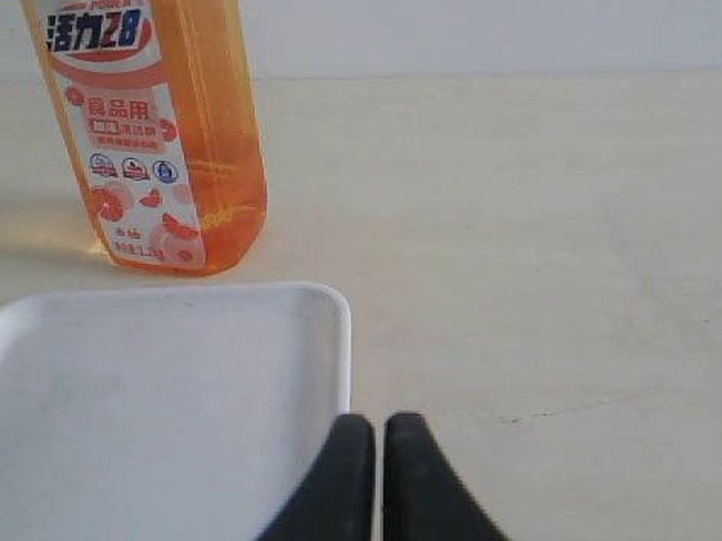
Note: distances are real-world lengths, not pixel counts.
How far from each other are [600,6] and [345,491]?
0.610m

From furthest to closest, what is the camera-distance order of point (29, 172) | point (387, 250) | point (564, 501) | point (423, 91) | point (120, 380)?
1. point (423, 91)
2. point (29, 172)
3. point (387, 250)
4. point (120, 380)
5. point (564, 501)

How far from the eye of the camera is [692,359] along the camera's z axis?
372 millimetres

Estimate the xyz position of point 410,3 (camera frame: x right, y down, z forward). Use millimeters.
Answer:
(41, -220, 622)

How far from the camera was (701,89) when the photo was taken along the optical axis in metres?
0.619

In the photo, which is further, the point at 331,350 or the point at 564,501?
the point at 331,350

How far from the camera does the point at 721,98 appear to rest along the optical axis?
0.604 m

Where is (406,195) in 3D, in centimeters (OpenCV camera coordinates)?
(3.1, -5.1, 50.9)

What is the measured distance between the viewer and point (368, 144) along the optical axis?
1.875 ft

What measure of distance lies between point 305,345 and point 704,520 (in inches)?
7.84

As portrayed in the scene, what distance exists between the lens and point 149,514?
316 millimetres

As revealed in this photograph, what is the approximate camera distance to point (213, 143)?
394 mm

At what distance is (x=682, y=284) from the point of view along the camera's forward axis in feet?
1.376

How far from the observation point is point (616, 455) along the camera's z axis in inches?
12.92

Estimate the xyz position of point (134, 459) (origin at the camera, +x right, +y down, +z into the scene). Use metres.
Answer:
(-0.099, 0.083, 0.339)

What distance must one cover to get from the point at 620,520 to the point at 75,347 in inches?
10.82

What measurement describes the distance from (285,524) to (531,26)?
611 millimetres

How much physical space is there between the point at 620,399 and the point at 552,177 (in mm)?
209

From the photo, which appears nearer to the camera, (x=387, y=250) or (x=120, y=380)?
(x=120, y=380)

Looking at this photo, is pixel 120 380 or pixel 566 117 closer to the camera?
pixel 120 380

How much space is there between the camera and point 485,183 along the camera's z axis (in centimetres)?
51.7

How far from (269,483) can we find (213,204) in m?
0.159

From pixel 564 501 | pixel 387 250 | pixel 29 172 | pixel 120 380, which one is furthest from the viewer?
pixel 29 172
